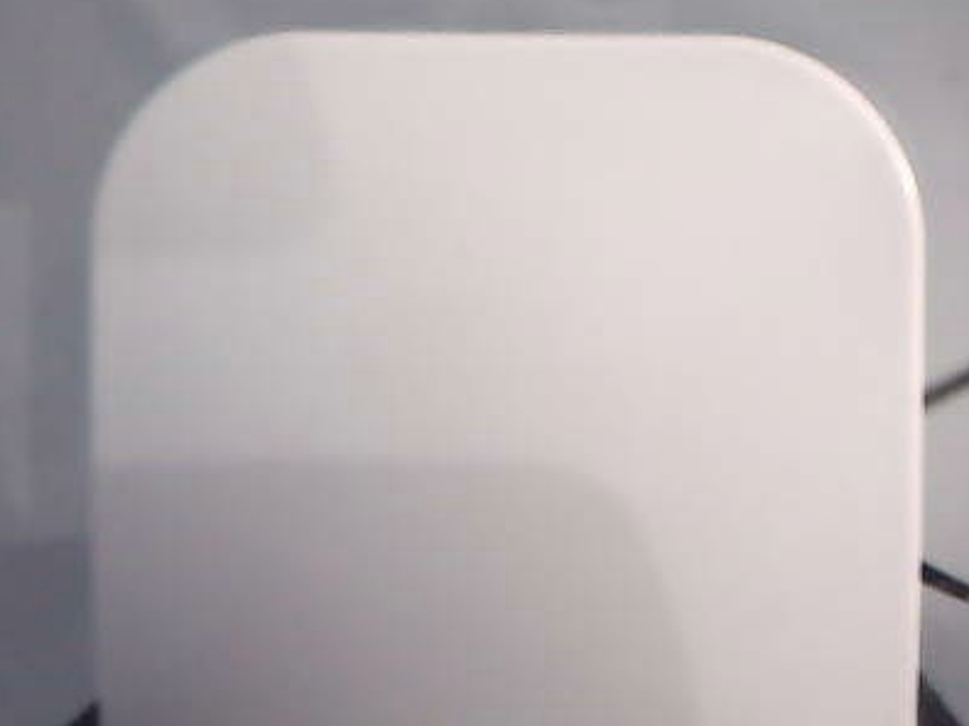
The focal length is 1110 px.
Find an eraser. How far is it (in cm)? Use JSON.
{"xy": [504, 432], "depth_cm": 8.6}
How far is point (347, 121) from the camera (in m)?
0.086
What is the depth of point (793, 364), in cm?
8.6
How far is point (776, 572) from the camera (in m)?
0.087
